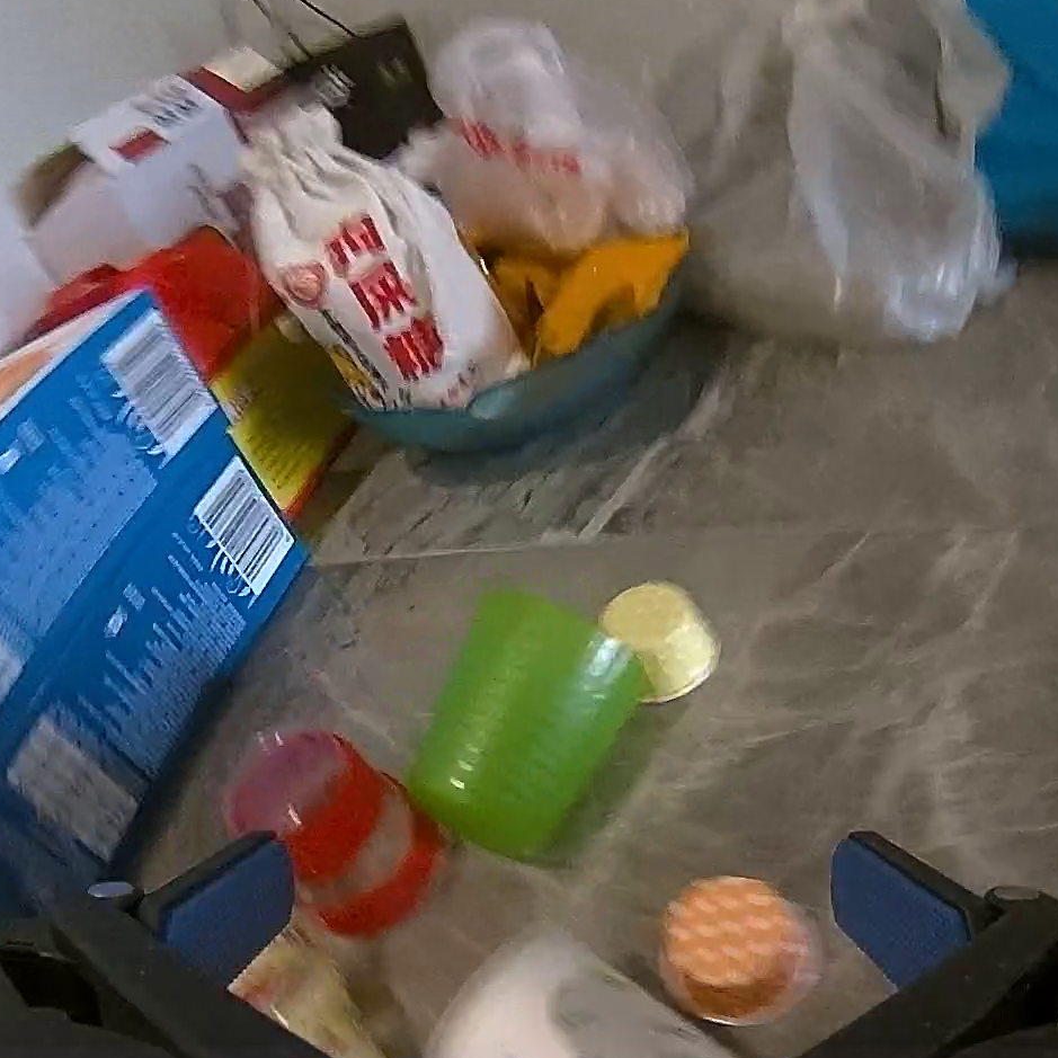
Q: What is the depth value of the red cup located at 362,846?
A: Roughly 30.4 centimetres.
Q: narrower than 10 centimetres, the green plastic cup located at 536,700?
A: Yes.
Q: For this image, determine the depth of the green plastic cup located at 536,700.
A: Roughly 30.4 centimetres.
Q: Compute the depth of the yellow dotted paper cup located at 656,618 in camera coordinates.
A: Roughly 34.8 centimetres.
